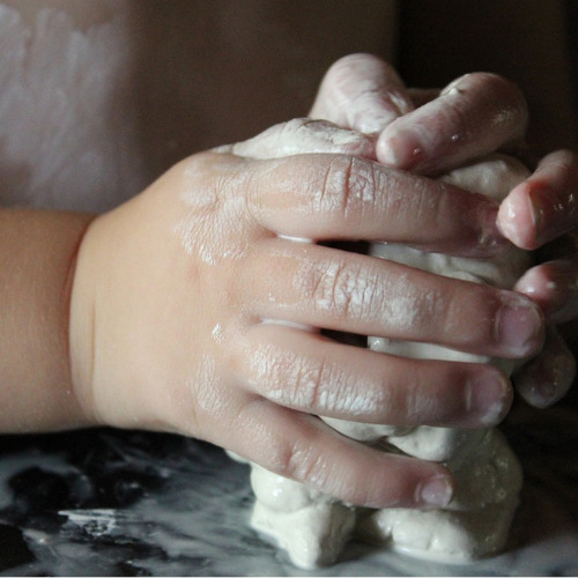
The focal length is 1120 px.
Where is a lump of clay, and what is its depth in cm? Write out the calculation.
Location: (449, 446)
Endpoints: (334, 561), (525, 169)
Apparent size = √((525 - 334)² + (561 - 169)²) = 436 px
Physical size ≈ 10.5 cm
Depth = focal length · physical size / apparent size = 1120 · 10.5 / 436 = 27.0 cm
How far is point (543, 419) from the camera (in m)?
0.337
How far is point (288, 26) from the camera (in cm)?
38.1
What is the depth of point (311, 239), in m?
0.263
